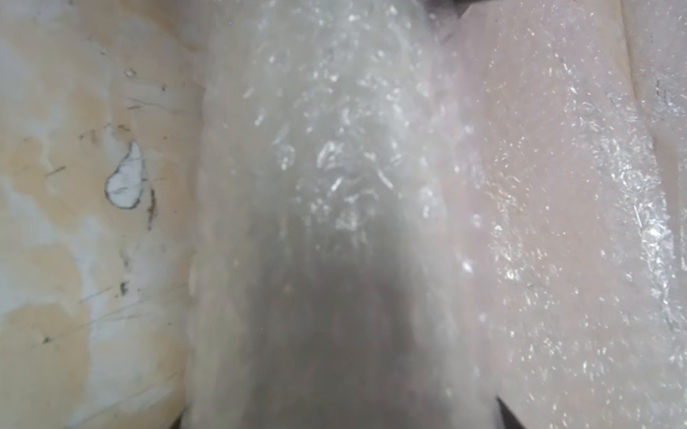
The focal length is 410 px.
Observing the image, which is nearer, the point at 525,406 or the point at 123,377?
the point at 123,377

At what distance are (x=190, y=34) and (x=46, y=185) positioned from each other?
5.8 centimetres

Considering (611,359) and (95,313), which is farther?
(611,359)

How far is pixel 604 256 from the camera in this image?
0.223m

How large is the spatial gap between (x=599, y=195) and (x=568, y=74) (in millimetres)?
72

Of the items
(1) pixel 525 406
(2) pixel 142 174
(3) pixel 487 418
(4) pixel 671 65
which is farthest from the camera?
(4) pixel 671 65

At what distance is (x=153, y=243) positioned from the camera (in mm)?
107

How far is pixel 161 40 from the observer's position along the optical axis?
0.393 feet

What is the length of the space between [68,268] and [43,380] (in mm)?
23

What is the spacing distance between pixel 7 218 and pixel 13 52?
1.55 inches

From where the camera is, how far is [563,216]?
0.690ft

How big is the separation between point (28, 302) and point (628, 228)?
0.283 m

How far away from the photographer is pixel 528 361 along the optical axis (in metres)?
0.174

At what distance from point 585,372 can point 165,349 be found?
0.181 metres

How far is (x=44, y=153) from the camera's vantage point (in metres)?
0.098

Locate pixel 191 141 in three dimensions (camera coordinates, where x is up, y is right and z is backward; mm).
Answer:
(20, -44, -118)

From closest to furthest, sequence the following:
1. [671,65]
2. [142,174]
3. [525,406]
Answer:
[142,174]
[525,406]
[671,65]

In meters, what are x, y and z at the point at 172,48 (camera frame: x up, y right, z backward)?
(0.047, -0.051, -0.121)

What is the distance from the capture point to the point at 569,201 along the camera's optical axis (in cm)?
21.7

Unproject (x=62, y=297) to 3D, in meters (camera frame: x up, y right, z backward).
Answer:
(-0.018, -0.065, -0.094)

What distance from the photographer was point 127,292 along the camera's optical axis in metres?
0.101

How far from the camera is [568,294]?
197 millimetres

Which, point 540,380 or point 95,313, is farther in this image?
point 540,380
